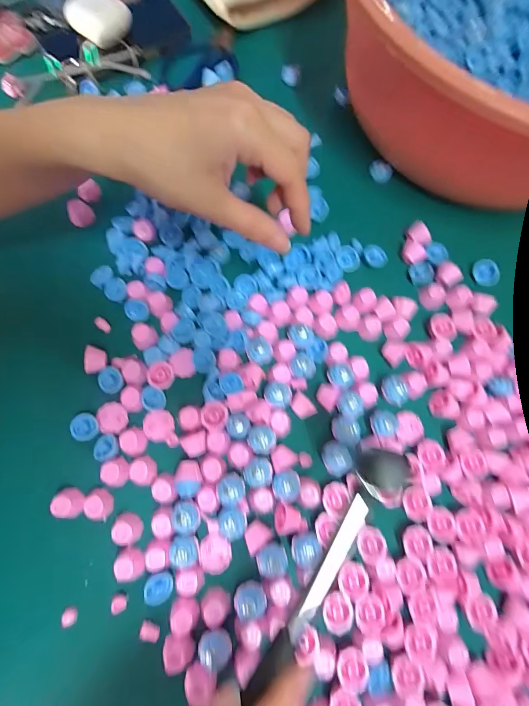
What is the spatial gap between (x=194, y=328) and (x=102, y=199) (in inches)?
6.47

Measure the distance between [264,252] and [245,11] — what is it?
0.28 m

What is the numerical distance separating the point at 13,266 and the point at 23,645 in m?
0.29

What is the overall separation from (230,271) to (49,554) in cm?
26.2

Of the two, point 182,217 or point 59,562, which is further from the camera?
point 182,217

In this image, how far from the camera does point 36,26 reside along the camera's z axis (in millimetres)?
362

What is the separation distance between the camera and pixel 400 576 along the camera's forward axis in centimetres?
24.2

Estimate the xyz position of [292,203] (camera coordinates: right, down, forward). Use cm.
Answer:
(1.7, -8.9, 20.6)

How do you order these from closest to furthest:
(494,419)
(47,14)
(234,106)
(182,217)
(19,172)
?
(234,106) < (19,172) < (494,419) < (182,217) < (47,14)

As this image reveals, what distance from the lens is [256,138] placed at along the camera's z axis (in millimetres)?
174

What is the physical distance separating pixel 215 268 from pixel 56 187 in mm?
125

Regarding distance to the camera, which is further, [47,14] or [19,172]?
[47,14]

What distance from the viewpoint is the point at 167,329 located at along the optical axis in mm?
287

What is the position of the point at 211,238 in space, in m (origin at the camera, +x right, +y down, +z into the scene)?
(-0.047, -0.102, 0.308)

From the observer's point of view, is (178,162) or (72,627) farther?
(72,627)

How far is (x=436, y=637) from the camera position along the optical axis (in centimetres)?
23.9

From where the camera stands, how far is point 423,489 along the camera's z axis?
25.9cm

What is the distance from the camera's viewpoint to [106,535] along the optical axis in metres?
0.25

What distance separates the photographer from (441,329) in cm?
29.5

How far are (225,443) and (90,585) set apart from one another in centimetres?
13.3

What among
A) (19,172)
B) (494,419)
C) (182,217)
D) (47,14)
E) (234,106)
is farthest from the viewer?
(47,14)

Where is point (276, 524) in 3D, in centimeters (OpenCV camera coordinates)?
(0.9, 12.4, 25.0)

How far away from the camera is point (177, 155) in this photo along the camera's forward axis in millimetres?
178
